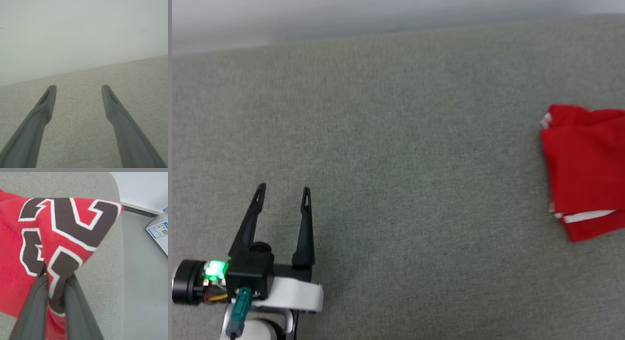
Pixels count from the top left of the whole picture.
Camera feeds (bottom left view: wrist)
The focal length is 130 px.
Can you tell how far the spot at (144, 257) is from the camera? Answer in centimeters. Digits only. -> 97.3
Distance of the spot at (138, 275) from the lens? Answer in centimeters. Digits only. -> 91.7
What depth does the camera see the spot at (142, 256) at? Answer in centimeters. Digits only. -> 96.4
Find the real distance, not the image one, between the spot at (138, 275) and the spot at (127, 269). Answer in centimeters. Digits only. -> 12.1
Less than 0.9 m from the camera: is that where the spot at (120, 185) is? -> Yes.
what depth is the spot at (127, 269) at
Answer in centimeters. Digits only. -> 84.9
